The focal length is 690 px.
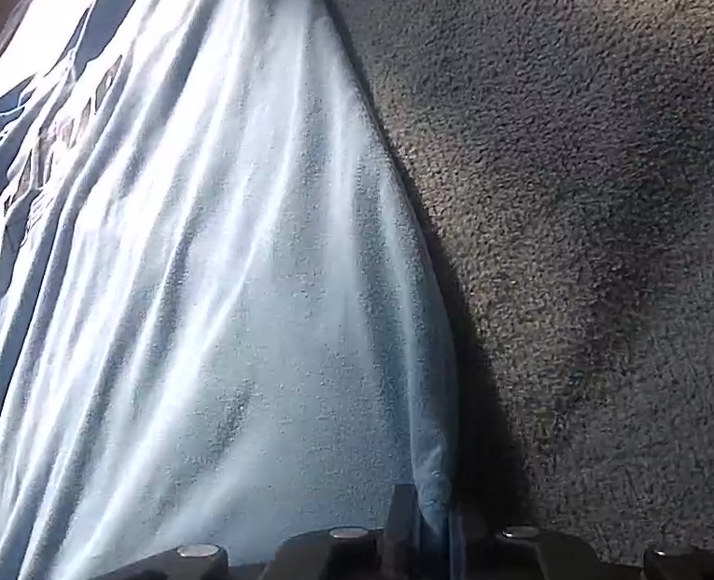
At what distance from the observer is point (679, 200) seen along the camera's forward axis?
0.14 m

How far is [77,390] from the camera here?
29.5 cm

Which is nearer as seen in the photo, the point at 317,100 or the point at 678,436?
the point at 678,436

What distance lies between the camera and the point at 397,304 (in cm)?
18.0

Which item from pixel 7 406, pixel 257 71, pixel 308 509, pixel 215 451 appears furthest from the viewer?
pixel 7 406

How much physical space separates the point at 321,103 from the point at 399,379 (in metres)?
0.11

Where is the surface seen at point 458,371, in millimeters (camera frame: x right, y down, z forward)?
(24, 19, 166)

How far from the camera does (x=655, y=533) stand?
0.12m

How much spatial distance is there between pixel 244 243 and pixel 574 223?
4.83 inches

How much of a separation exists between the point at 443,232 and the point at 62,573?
20.2cm

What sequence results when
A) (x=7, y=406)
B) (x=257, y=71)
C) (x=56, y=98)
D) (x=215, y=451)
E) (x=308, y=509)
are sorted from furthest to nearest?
(x=56, y=98), (x=7, y=406), (x=257, y=71), (x=215, y=451), (x=308, y=509)

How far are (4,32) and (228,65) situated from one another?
0.97 m

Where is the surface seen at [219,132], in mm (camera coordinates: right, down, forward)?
(-58, -66, 286)

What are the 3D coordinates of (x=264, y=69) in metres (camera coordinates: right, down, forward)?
(-0.040, -0.092, 0.282)

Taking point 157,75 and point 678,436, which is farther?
point 157,75

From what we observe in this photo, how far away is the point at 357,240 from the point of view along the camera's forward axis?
19.9cm

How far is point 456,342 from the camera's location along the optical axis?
6.64 inches

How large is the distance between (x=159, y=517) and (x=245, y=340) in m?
0.07

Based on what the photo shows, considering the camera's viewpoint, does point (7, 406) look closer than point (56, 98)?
Yes

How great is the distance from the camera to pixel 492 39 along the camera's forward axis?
0.20 metres

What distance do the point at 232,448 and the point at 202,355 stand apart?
0.04 metres

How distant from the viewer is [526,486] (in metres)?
0.14

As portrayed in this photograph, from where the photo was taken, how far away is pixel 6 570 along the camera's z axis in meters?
0.27
